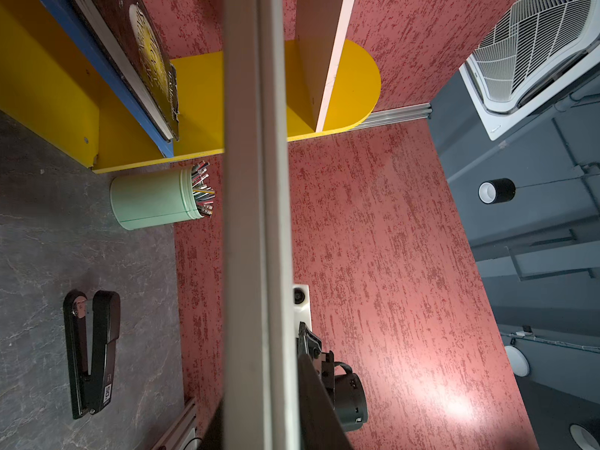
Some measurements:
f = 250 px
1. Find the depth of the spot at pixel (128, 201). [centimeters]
Somewhere near 45.2cm.
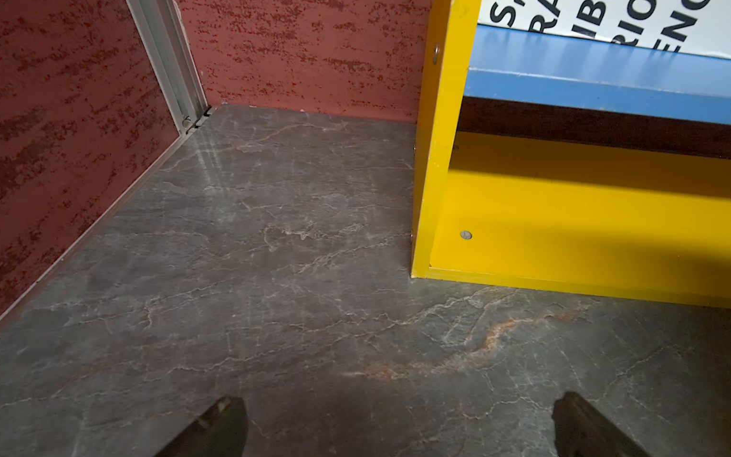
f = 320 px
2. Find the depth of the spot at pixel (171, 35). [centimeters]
Somewhere near 39.6cm.
